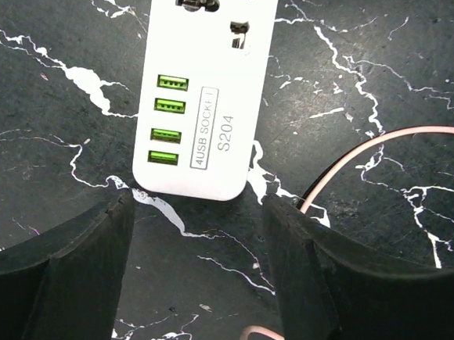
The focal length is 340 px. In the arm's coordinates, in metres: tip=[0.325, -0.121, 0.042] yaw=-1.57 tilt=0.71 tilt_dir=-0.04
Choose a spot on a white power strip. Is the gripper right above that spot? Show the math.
White power strip: pixel (214, 4)
Spot straight below the gripper: (196, 198)
Offset right in the image ~ 0.007 m
Offset up in the image ~ 0.079 m
Image right, in the arm's axes = (cos(yaw), sin(yaw)) = (cos(-1.57), sin(-1.57)) = (0.001, -1.000)
Image up, in the arm's axes = (-sin(yaw), cos(yaw)) = (1.000, 0.001)
Move = offset right * image right + offset up * image up = 0.007 * (0.001, -1.000) + 0.079 * (1.000, 0.001) = (0.079, -0.007) m
New position = tip + move = (0.325, -0.121) + (0.079, -0.007) = (0.404, -0.128) m
Distance to move = sqrt(0.079**2 + (-0.007)**2) = 0.079 m
Lined up (within 0.02 m)? 0.079 >= 0.02, so no
